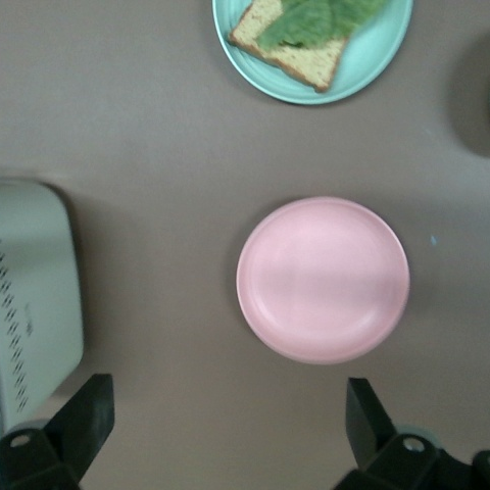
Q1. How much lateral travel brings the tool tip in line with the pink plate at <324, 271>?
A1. Right 9.3 cm

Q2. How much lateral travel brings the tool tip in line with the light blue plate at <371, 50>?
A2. Right 13.2 cm

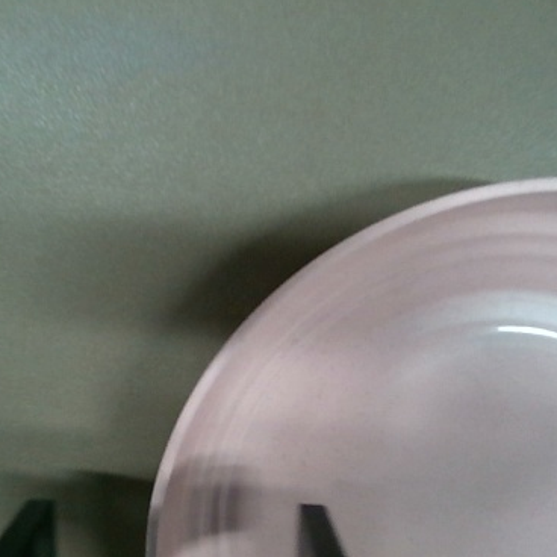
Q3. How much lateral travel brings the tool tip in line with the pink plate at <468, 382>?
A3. Right 8.4 cm

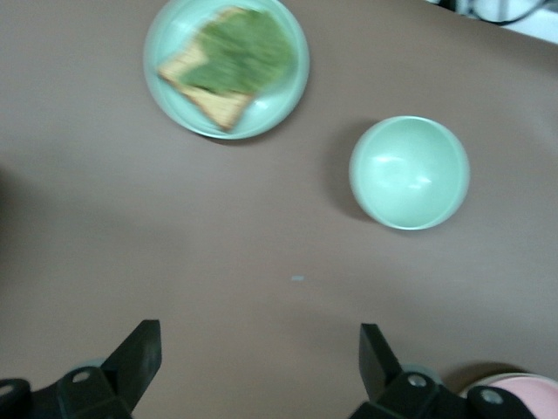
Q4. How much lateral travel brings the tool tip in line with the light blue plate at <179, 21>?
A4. Left 12.5 cm

